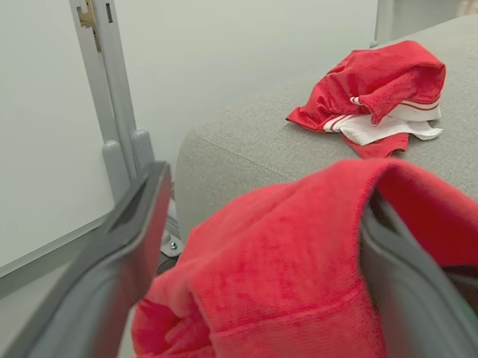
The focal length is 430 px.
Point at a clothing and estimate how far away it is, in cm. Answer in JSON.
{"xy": [373, 103], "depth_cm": 48.0}
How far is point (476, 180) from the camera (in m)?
0.45
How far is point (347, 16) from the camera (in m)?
1.30
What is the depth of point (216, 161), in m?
0.61
